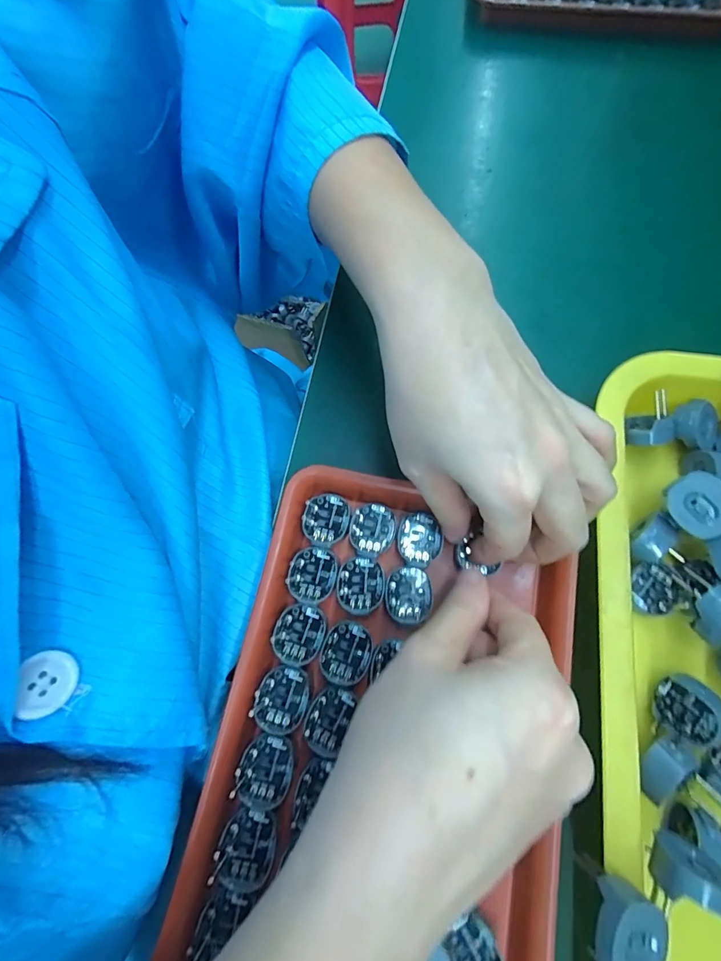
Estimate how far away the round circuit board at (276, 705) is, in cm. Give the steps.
Edge pixels: (280, 665), (280, 736)
Physical size ~ 3.5 cm
Size in pixels = 736 - 665 = 71 px
Focal length ~ 410 px
Distance = focal length * physical size / size in pixels = 410 * 3.5 / 71 = 20.2 cm
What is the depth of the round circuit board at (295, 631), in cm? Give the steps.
Edge pixels: (298, 603), (298, 667)
Physical size ~ 3.3 cm
Size in pixels = 667 - 603 = 64 px
Distance = focal length * physical size / size in pixels = 410 * 3.3 / 64 = 21.1 cm
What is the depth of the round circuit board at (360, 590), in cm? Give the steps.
Edge pixels: (360, 556), (360, 617)
Physical size ~ 3.2 cm
Size in pixels = 617 - 556 = 61 px
Distance = focal length * physical size / size in pixels = 410 * 3.2 / 61 = 21.5 cm
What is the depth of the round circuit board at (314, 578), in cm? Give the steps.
Edge pixels: (311, 546), (311, 604)
Physical size ~ 3.1 cm
Size in pixels = 604 - 546 = 58 px
Distance = focal length * physical size / size in pixels = 410 * 3.1 / 58 = 21.9 cm
